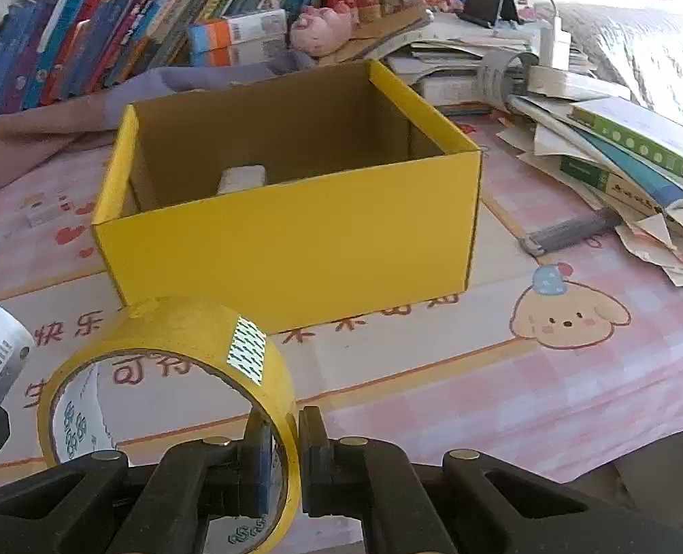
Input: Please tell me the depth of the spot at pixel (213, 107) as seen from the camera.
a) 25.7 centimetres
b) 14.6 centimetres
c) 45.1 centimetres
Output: c
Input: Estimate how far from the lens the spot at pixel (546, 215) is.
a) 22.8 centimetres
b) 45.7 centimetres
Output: b
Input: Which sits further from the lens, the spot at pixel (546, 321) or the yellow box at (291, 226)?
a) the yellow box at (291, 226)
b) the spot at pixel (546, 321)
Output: b
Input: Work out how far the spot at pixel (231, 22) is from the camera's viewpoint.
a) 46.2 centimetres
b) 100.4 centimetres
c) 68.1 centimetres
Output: c
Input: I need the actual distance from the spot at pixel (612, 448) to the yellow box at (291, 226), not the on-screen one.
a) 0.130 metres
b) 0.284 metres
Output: b
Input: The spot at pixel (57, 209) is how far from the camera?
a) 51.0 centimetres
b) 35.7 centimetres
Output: a
